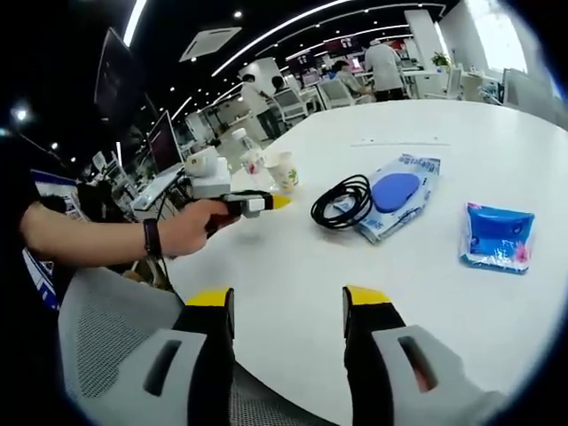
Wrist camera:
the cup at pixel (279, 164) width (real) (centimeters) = 5.3
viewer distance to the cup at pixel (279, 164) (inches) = 15.1
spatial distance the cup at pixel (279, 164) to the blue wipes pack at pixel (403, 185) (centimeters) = 24.6
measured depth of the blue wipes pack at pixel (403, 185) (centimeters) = 27.9
